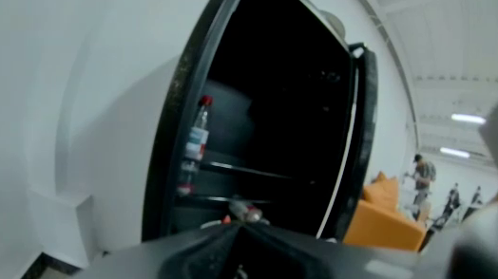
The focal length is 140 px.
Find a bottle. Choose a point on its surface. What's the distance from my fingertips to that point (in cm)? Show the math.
Where the fingertips would meet: at (249, 217), depth ≈ 11.0 cm
Bottle: at (199, 134), depth ≈ 39.9 cm
Ahead = object depth - fingertip depth = 39.9 - 11.0 = 28.9 cm
Right of the fingertips ≈ -12.5 cm
Down from the fingertips ≈ -10.4 cm
Total distance = sqrt(ahead^2 + right^2 + down^2) = sqrt(28.9^2 + (-12.5)^2 + (-10.4)^2) = 33.2 cm
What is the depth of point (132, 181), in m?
0.440
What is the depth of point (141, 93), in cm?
41.4
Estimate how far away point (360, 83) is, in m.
0.282
